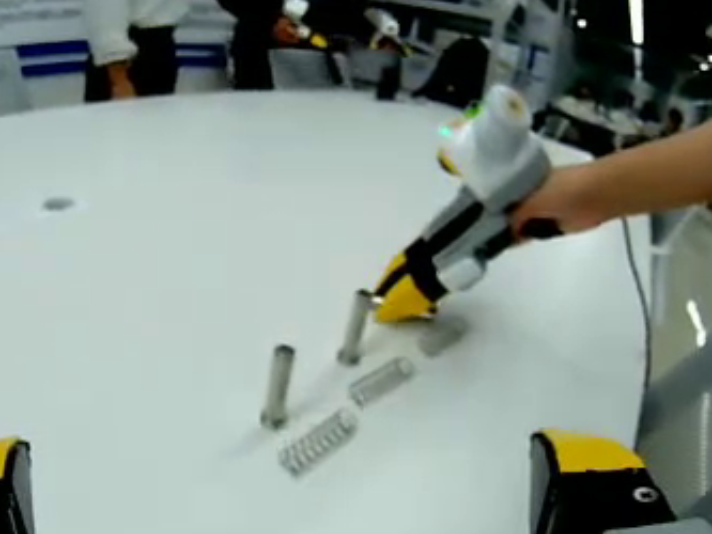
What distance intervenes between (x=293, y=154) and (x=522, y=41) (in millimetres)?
2608

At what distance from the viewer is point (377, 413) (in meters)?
0.288

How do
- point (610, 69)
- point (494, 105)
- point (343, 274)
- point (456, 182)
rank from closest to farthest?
point (494, 105), point (343, 274), point (456, 182), point (610, 69)

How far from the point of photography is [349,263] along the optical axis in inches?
17.95

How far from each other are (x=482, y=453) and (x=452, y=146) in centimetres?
21.1

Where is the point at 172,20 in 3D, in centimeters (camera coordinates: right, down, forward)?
(-53.0, -74.3, 113.2)

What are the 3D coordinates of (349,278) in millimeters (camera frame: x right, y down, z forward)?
(-6, 11, 430)

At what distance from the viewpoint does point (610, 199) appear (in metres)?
0.304

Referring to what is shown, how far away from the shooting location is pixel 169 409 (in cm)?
25.1

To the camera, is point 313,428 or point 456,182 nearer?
point 313,428

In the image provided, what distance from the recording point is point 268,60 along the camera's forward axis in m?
1.427

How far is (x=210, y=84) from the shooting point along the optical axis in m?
2.455

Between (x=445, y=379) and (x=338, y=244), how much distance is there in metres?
0.210

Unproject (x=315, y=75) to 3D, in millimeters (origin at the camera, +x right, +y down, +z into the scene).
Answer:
(-131, -691, 1537)

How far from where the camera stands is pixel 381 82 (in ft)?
5.104

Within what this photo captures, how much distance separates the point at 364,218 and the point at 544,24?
337.9 cm

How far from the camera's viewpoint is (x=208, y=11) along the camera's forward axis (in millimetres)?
2196

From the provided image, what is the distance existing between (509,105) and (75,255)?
0.389 m

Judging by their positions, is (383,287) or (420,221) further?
(420,221)

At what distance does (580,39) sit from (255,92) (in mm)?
3950

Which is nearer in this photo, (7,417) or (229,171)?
(7,417)

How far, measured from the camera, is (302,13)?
1.280 metres

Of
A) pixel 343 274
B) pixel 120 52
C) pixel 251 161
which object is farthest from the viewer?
pixel 120 52
